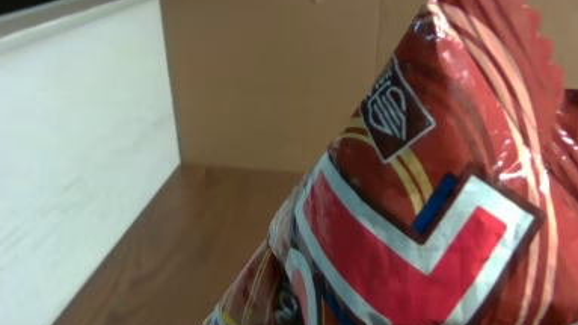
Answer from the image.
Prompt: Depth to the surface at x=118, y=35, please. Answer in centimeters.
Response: 81.5cm

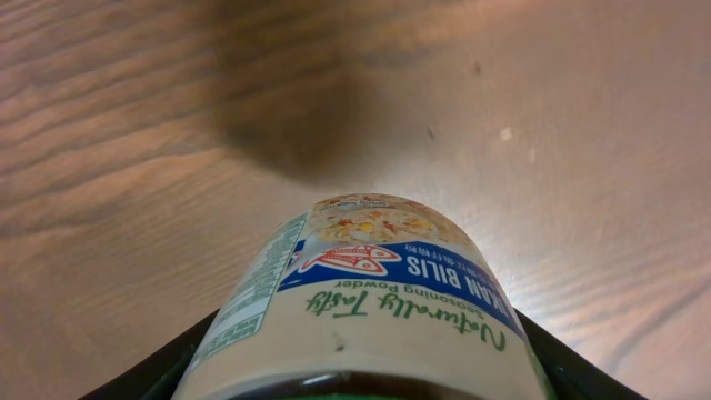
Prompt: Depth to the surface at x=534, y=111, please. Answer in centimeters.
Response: 18.0cm

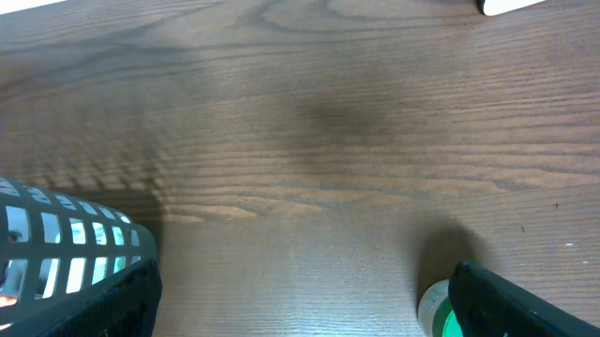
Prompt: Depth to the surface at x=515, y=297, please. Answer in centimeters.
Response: 6.9cm

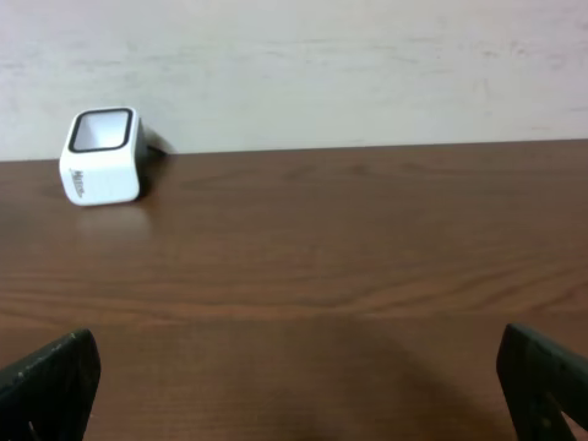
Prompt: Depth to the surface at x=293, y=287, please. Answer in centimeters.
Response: 35.3cm

